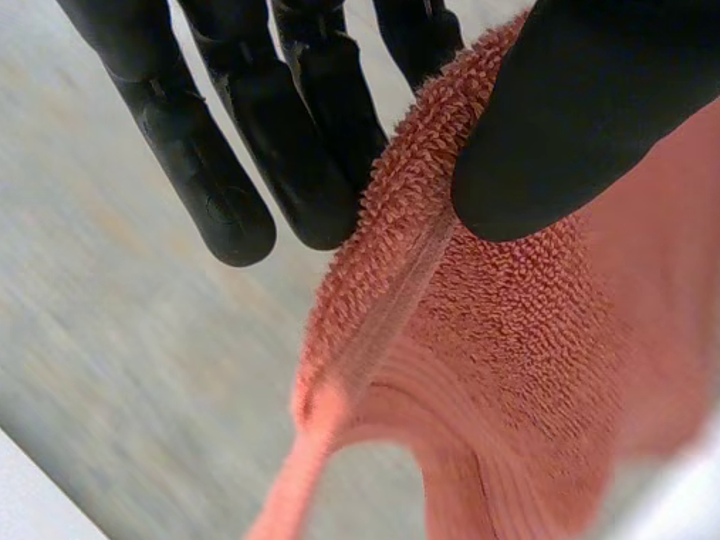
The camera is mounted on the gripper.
Operator: the depth at the point at x=592, y=536?
Options: 549 mm | 321 mm | 937 mm | 188 mm
Robot: 549 mm
Operator: I want to know how far the point at x=85, y=525 is from the camera.
Options: 548 mm | 254 mm
Robot: 548 mm
Operator: Taking 1000 mm as the threshold, is the point at x=159, y=400 beyond it from the camera?
Options: No | Yes
Robot: No
Operator: Quick one: depth of the point at x=63, y=147?
Options: 985 mm | 596 mm
Robot: 596 mm
Operator: How far is the point at x=202, y=428 from me, looking through this camera?
Options: 367 mm | 900 mm | 575 mm
Robot: 575 mm
Operator: Has the point at x=84, y=193 got more than 340 mm of space between it and the camera?
Options: No | Yes
Robot: Yes
Operator: Does the point at x=61, y=380 sit beyond the 1400 mm mark from the camera?
Options: No | Yes
Robot: No
